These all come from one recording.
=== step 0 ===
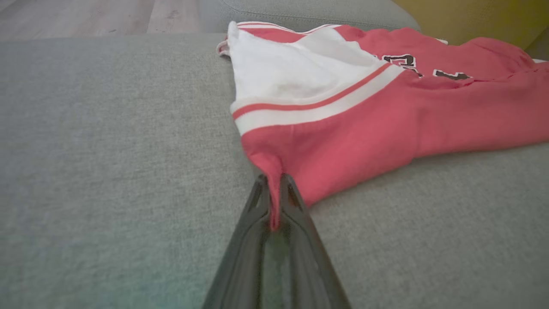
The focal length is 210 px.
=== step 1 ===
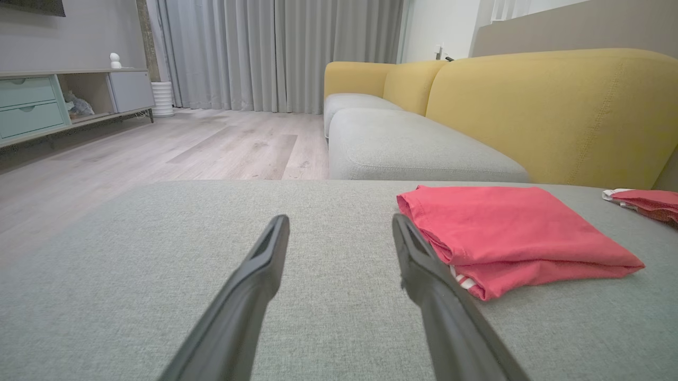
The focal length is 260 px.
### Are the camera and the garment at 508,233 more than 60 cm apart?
Nope

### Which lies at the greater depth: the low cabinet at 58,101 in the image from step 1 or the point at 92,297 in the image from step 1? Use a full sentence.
Between the low cabinet at 58,101 in the image from step 1 and the point at 92,297 in the image from step 1, the object deeper in the scene is the low cabinet at 58,101 in the image from step 1.

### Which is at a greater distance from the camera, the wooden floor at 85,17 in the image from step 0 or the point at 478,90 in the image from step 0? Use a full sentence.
Between the wooden floor at 85,17 in the image from step 0 and the point at 478,90 in the image from step 0, the more distant from the lens is the wooden floor at 85,17 in the image from step 0.

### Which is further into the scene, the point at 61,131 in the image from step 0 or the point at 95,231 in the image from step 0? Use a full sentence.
Measured from the camera, the farther of the point at 61,131 in the image from step 0 and the point at 95,231 in the image from step 0 is the point at 61,131 in the image from step 0.

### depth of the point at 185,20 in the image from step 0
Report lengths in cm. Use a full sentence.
Relative to the camera, the point at 185,20 in the image from step 0 sits at a depth of 107.8 cm.

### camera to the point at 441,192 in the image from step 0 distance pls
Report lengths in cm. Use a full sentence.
The distance from the camera to the point at 441,192 in the image from step 0 is 12.0 cm.

